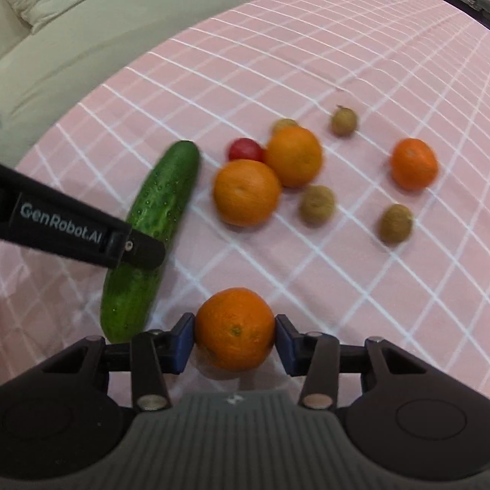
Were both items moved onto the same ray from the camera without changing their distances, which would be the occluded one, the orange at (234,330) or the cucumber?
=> the cucumber
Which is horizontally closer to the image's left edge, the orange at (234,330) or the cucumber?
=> the cucumber
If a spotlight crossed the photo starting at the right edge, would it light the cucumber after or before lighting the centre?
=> after
